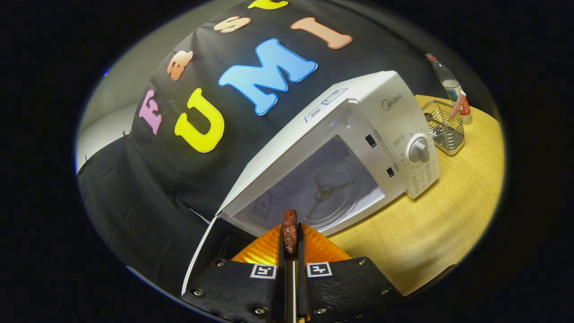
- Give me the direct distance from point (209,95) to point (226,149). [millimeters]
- 315 mm.
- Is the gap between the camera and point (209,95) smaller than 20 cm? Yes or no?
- No.
